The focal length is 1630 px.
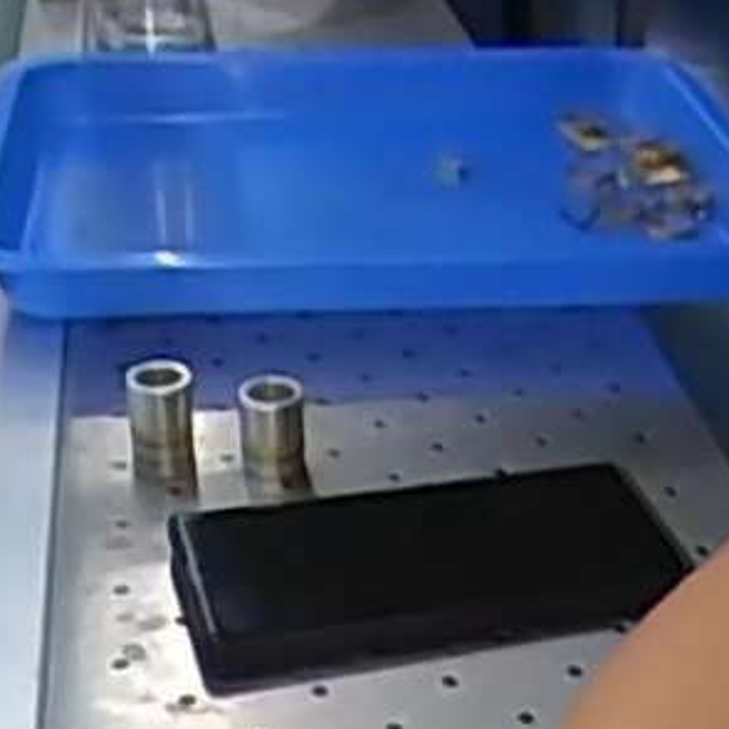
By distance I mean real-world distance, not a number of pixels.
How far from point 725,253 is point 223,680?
33.1cm

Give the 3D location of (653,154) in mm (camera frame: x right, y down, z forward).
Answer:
(151, -109, 852)

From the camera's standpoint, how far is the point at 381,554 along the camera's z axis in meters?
0.527

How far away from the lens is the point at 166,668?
489 millimetres

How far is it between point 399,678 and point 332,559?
0.164 ft

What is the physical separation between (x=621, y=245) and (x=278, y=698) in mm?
354

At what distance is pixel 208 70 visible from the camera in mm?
930

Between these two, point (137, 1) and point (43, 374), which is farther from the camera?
point (137, 1)

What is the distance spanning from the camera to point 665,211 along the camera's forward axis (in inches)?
31.73

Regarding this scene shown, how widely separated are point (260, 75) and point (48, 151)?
12.4cm

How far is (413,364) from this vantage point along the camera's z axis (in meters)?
0.668

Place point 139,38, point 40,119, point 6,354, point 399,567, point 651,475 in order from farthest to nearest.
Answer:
point 139,38 → point 40,119 → point 6,354 → point 651,475 → point 399,567

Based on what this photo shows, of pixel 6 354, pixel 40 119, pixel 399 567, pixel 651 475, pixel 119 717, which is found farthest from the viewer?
pixel 40 119

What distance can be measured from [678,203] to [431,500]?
310 mm

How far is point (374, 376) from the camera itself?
65.6cm

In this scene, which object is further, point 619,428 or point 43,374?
point 43,374

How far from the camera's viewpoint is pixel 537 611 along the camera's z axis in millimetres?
507

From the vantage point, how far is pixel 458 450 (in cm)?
60.0

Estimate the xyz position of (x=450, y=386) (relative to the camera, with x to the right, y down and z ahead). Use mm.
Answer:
(35, 9, 649)

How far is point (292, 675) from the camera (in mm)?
493

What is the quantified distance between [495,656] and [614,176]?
0.402 meters

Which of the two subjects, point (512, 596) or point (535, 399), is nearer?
point (512, 596)

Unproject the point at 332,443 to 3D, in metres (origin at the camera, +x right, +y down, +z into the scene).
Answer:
(-0.012, 0.029, 0.599)
